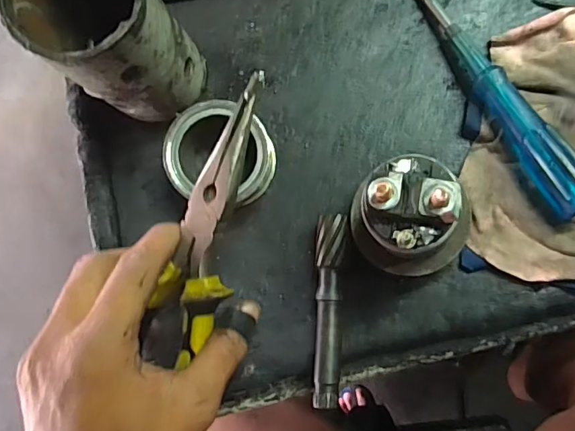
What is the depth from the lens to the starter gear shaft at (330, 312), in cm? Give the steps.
Edge pixels: (332, 214), (322, 410)
Actual span across the view: about 12.4 cm
Span in pixels = sqrt((332 - 322)^2 + (410 - 214)^2) = 196 px
Focal length: about 490 px
Distance = focal length * actual span / span in pixels = 490 * 12.4 / 196 = 31.0 cm
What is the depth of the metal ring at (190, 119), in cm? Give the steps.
Edge pixels: (161, 154), (276, 154)
Actual span across the view: about 7.4 cm
Span in pixels = 276 - 161 = 115 px
Distance = focal length * actual span / span in pixels = 490 * 7.4 / 115 = 31.5 cm
